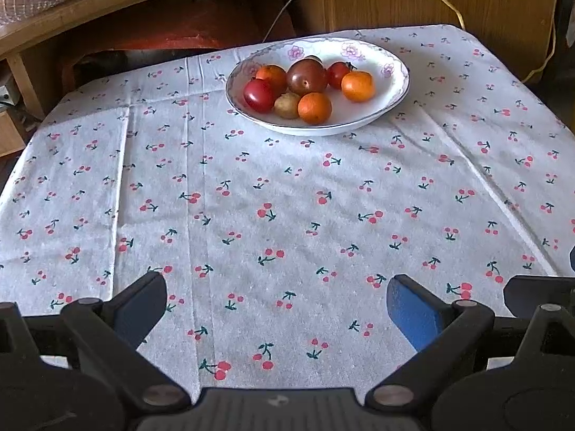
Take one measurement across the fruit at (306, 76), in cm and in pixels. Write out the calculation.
Physical size ~ 4.0 cm
Opposite edges: (287, 81), (327, 72)
Apparent size = sqrt((327 - 287)**2 + (81 - 72)**2) = 41 px
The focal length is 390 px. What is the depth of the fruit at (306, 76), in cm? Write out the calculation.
Depth = focal length * physical size / apparent size = 390 * 4.0 / 41 = 38.0 cm
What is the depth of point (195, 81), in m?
0.456
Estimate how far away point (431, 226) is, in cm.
26.8
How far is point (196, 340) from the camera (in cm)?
22.4
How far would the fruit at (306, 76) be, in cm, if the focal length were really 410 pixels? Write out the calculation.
Depth = focal length * physical size / apparent size = 410 * 4.0 / 41 = 40.0 cm
